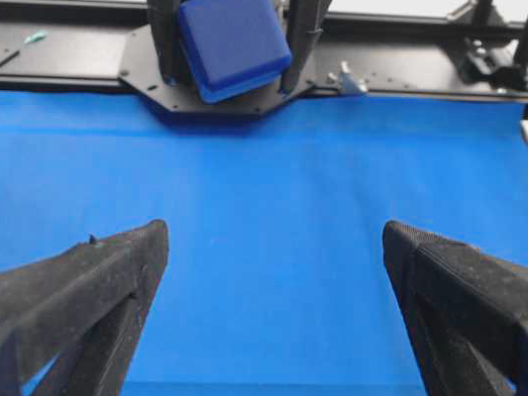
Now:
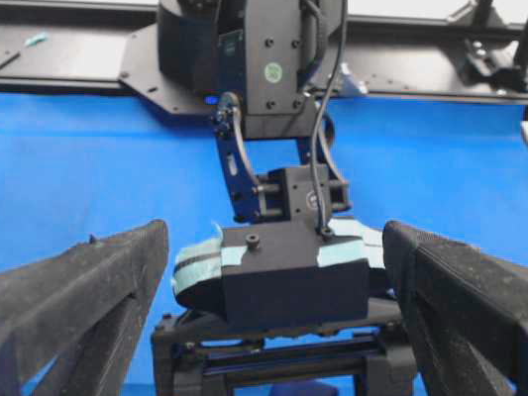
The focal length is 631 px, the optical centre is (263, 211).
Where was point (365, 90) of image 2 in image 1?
[364, 88]
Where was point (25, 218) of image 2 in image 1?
[24, 216]
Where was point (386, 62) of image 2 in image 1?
[386, 61]
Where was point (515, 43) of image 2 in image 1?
[515, 41]
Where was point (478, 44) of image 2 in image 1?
[478, 42]
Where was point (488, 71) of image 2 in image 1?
[488, 70]
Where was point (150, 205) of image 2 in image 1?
[149, 203]
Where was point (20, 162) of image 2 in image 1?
[19, 161]
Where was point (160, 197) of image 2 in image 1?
[160, 196]
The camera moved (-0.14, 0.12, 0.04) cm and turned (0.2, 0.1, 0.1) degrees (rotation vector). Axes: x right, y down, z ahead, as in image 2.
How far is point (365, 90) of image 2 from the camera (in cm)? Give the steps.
Same point in image 1: (364, 88)
Lens distortion: small
With the camera's turn undone = (364, 88) rotated by (-0.2, -0.1, -0.1) degrees = (363, 90)
Shift in x = 363 − 365 = -2 px, too small to triangulate
Depth by eye ≈ 64.1 cm
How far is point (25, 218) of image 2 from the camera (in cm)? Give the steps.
Same point in image 1: (24, 216)
Lens distortion: small
With the camera's turn undone = (24, 216) rotated by (-0.2, -0.1, -0.1) degrees = (23, 219)
Shift in x = 23 − 25 = -2 px, too small to triangulate
Depth by eye ≈ 51.4 cm
